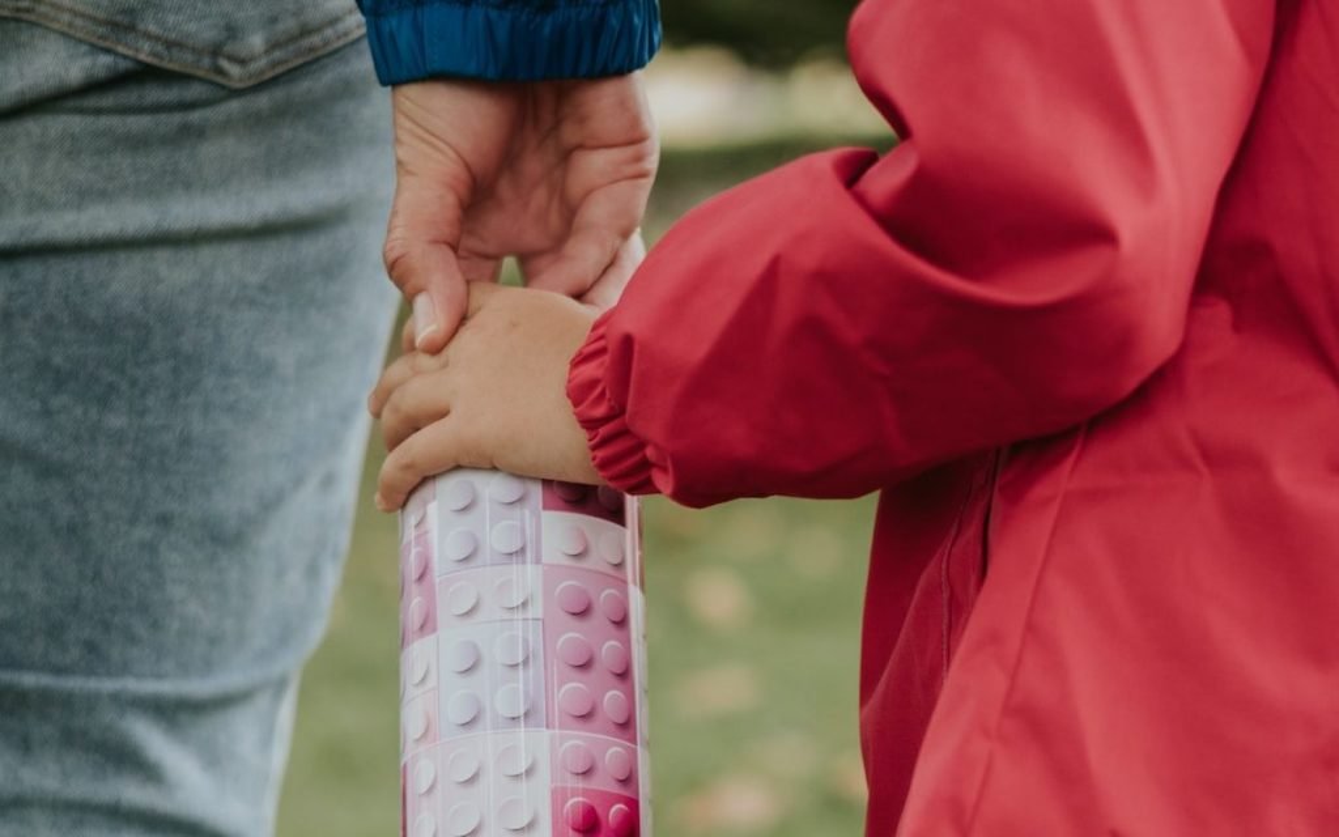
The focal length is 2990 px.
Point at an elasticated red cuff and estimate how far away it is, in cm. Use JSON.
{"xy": [607, 419], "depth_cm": 92.4}
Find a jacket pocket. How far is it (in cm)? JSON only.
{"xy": [968, 552], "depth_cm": 88.0}
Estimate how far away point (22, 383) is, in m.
1.05
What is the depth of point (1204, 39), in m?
0.82
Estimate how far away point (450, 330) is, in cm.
99.6
